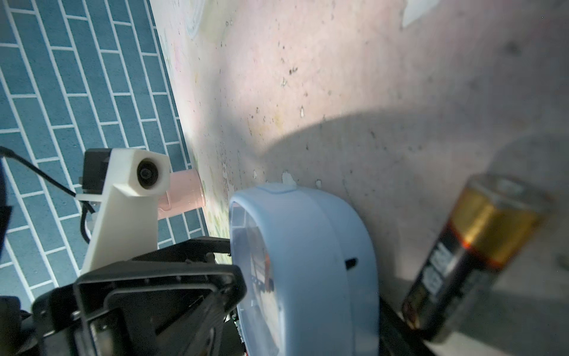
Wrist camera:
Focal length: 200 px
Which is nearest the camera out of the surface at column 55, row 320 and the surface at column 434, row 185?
surface at column 434, row 185
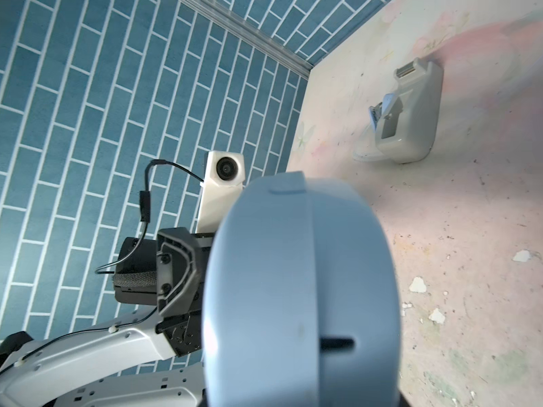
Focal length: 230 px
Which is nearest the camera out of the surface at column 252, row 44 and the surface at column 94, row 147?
surface at column 94, row 147
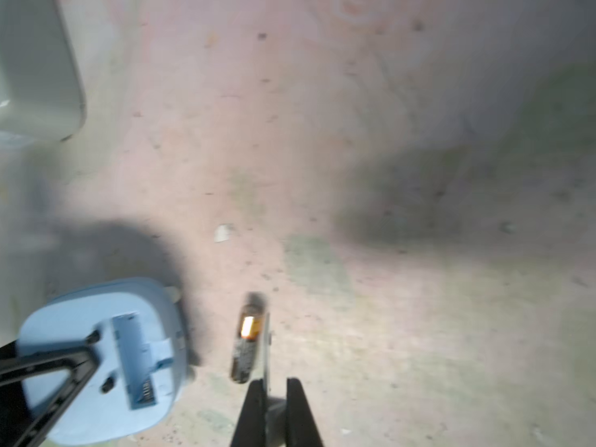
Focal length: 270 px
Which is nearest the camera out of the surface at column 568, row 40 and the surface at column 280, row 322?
surface at column 568, row 40
